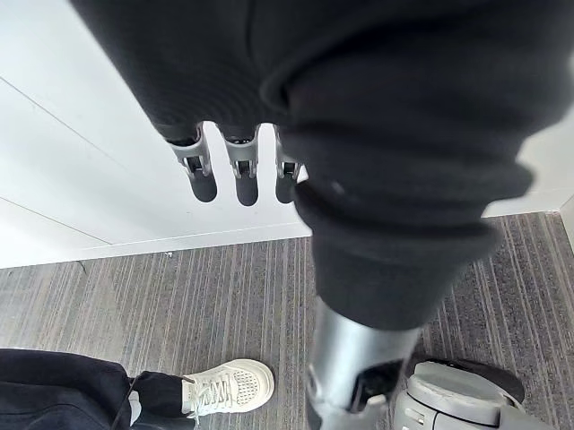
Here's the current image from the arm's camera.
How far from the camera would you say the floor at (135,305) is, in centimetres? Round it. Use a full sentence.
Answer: Seen from the camera, the floor at (135,305) lies at a depth of 82 centimetres.
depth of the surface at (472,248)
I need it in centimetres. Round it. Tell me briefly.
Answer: The surface at (472,248) sits 7 centimetres from the camera.
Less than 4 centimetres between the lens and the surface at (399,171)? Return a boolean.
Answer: False
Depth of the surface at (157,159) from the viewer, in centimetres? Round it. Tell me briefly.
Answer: The depth of the surface at (157,159) is 43 centimetres.
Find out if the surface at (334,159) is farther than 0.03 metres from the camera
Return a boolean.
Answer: True
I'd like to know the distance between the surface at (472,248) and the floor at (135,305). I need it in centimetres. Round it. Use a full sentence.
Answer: In the real scene, the surface at (472,248) and the floor at (135,305) are separated by 95 centimetres, point to point.
